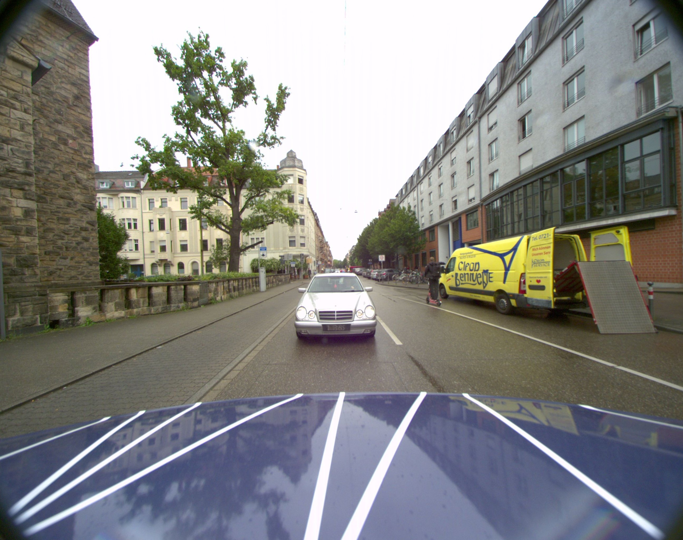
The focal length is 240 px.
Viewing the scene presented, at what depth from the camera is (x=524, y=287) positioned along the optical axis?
6810 mm

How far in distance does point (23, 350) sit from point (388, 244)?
4017cm

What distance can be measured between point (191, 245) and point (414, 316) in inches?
1689

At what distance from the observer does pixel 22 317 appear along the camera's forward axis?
570cm

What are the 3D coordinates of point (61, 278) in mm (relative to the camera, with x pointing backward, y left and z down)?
(-8496, 9958, 196)

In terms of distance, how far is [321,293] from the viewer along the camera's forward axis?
7181 millimetres

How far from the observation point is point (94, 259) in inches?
365

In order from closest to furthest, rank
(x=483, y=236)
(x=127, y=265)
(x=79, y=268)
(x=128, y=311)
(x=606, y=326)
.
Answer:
(x=606, y=326), (x=128, y=311), (x=79, y=268), (x=127, y=265), (x=483, y=236)

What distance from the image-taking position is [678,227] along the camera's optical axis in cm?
1001

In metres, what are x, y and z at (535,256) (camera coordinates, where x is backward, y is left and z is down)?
(-6.44, -5.18, -0.44)

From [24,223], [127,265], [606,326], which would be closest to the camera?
[606,326]

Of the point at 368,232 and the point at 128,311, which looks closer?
the point at 128,311

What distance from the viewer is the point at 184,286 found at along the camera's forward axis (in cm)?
914

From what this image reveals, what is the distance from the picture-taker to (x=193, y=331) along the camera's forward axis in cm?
665

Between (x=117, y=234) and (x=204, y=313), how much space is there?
331 inches

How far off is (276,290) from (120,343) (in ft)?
44.7

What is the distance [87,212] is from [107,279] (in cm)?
530

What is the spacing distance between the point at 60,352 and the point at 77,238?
20.8 ft

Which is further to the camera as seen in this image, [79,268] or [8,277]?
[79,268]

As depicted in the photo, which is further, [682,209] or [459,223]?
[459,223]

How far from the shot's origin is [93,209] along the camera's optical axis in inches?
366

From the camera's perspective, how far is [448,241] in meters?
33.9

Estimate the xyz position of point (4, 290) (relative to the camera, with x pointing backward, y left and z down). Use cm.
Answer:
(-551, 778, 40)
